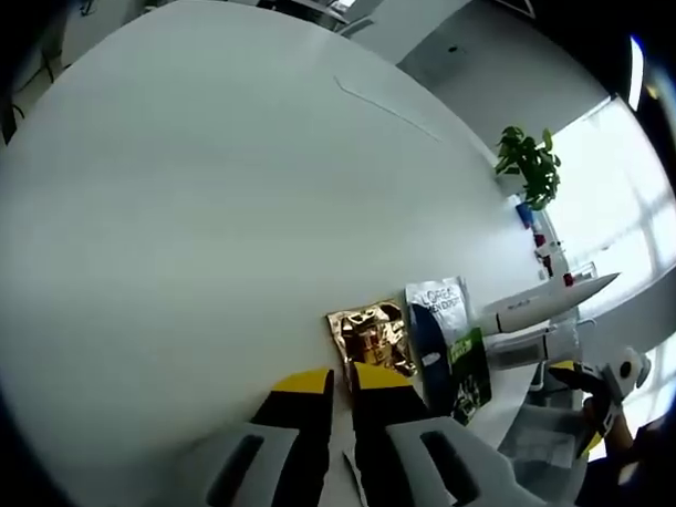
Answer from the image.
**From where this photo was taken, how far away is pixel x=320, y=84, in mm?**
I'd say 272 mm.

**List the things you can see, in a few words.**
Gripper fingers, packets, white tubes, green plant, white table, bright window

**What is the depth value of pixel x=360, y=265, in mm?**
That's 172 mm.

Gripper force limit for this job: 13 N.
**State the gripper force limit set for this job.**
13 N

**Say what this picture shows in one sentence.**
A gripper with yellow-tipped fingers reaches toward a few small shiny packets on a white table, with white tubes and a leafy plant off to the right.

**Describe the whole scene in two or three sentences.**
A wide-angle view looks across a large, mostly empty white table in a bright room. Small packets in gold, silver, dark blue and green lie near the gripper's fingers, with pale tube-like items beside them. A potted plant and a bright window are on the right.

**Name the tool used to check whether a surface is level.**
A spirit level

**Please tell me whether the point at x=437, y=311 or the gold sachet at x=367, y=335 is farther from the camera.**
The farther one is the point at x=437, y=311.

